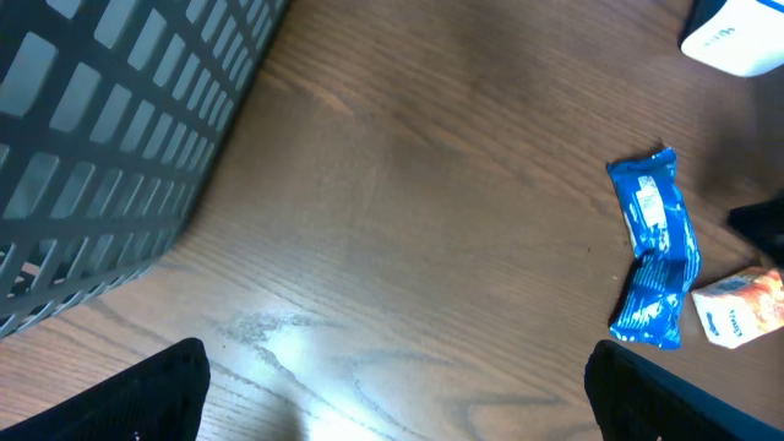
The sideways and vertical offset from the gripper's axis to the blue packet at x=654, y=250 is 251 mm to the right and 120 mm down.
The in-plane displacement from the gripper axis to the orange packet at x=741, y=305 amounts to 323 mm to the right and 159 mm down.
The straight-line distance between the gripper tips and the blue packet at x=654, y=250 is 380 mm.
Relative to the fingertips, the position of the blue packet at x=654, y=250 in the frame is higher.
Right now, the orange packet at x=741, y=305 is 424 mm from the gripper tips.
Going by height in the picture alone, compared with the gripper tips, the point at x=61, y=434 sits lower.
